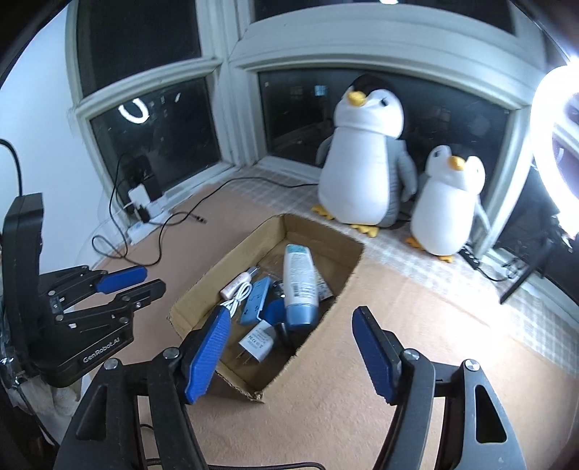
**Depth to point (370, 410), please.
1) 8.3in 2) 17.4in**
1

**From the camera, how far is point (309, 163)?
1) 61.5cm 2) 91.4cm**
1

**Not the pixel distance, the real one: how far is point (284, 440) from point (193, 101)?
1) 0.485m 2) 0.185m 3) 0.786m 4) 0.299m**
3

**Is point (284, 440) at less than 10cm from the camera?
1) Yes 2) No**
2

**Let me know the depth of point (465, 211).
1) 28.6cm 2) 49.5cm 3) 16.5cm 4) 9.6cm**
1

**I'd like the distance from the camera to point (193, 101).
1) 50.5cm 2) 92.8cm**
1

